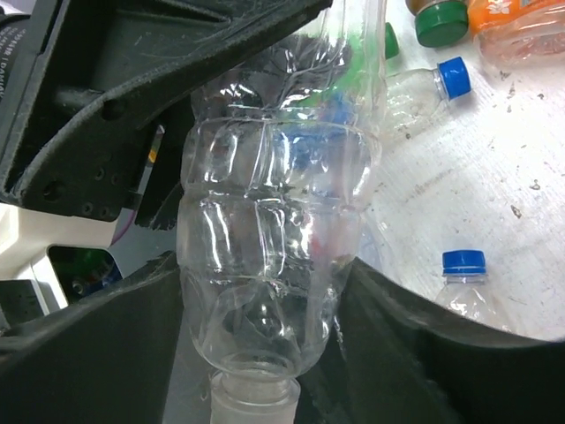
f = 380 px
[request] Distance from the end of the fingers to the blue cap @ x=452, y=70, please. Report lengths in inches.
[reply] 9.7 inches
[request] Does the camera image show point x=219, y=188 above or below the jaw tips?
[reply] Above
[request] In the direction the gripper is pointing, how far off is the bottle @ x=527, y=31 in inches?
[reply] 7.0 inches
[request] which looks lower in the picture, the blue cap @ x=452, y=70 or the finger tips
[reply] The finger tips
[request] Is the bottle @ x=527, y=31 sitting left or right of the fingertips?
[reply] Right
